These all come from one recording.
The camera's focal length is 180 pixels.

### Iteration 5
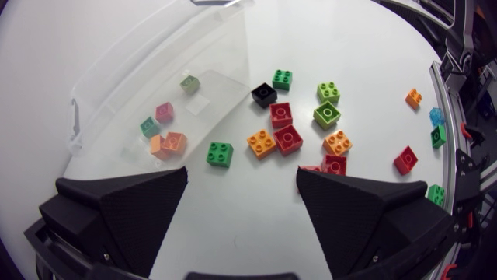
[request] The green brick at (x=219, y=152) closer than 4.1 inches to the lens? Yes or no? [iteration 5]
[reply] No.
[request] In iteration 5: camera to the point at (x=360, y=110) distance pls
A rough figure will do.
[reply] 10 inches.

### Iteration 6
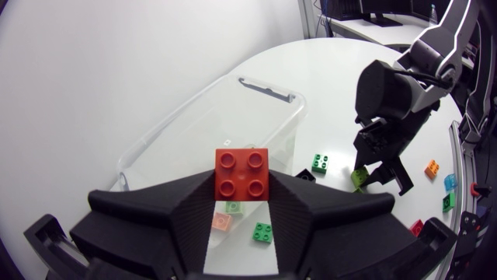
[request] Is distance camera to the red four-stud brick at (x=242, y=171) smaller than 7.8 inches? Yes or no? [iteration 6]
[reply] Yes.
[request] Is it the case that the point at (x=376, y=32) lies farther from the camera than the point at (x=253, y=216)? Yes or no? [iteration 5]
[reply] Yes.
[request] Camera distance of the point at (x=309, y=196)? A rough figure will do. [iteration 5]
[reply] 3 inches.
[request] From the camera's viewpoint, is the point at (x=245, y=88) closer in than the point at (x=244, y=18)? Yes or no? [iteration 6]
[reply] Yes.
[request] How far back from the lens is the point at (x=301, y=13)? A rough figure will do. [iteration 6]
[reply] 30 inches.
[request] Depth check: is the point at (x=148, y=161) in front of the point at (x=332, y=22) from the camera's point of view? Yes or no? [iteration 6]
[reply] Yes.
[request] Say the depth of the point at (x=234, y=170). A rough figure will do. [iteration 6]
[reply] 4 inches.
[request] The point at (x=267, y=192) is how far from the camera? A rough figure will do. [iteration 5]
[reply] 9 inches.
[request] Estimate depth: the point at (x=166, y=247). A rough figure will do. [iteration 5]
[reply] 8 inches.
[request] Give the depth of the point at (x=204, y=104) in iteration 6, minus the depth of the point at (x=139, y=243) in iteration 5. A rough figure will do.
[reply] 11 inches.
